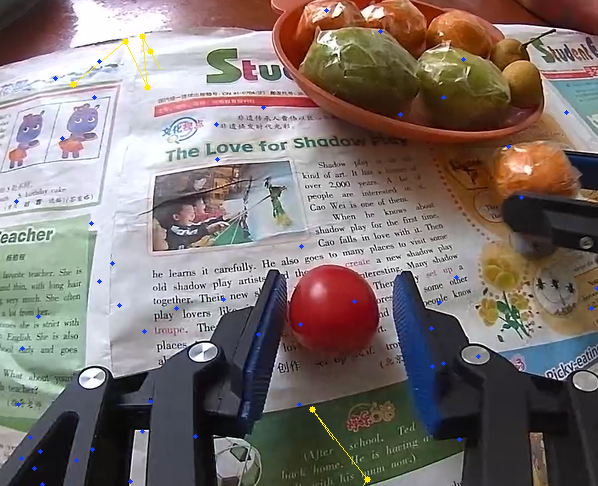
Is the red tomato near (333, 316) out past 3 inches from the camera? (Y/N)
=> Y
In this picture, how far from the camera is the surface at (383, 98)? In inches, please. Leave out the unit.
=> 5.8
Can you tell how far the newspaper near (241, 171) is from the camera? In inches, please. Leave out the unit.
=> 6.1
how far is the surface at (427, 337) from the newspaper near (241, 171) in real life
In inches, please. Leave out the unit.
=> 4.1
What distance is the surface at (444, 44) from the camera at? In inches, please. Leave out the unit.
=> 6.3
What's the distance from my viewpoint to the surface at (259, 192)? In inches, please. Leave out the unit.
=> 6.0
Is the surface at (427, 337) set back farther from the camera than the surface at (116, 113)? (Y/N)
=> N
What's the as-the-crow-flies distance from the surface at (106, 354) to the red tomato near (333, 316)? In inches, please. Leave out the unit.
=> 3.1
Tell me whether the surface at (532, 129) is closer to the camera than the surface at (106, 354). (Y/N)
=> N
